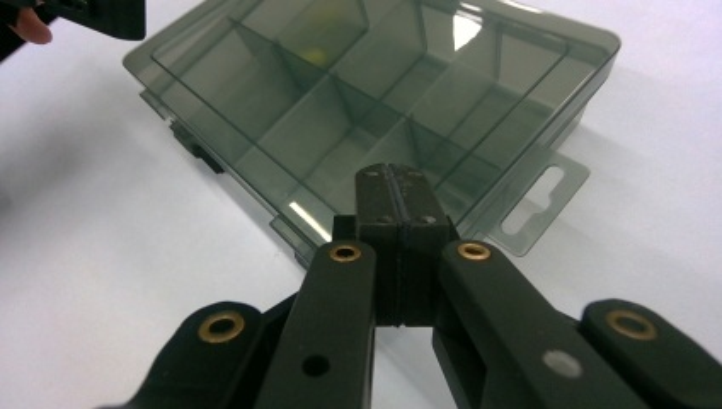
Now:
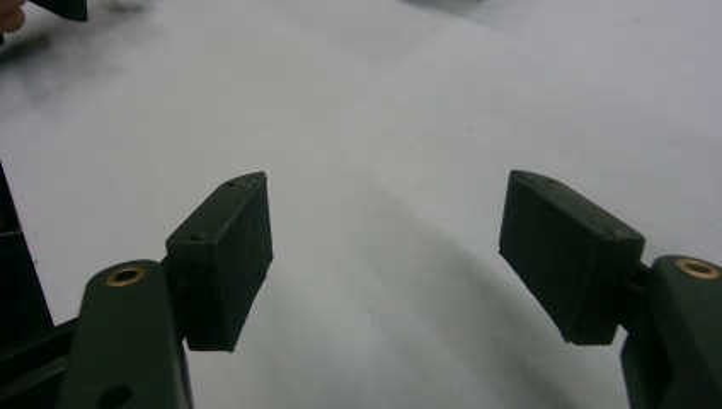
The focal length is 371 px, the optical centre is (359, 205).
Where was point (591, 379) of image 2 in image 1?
out of view
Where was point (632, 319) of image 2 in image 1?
on the gripper
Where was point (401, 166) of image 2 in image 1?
out of view
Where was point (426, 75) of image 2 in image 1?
out of view
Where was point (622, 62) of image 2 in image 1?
out of view
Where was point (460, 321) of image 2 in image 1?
out of view
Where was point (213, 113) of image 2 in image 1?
out of view
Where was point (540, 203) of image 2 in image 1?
on the gripper
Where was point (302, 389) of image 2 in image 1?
out of view
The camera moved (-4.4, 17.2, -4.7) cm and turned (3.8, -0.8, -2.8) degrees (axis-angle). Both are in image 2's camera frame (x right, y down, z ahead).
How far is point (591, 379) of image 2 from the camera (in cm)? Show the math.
In image 1: out of view, so can't triangulate
Depth ~ 10.3 cm
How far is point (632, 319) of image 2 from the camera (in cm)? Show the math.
In image 1: it moves with the camera, so can't triangulate
Depth ~ 7.0 cm
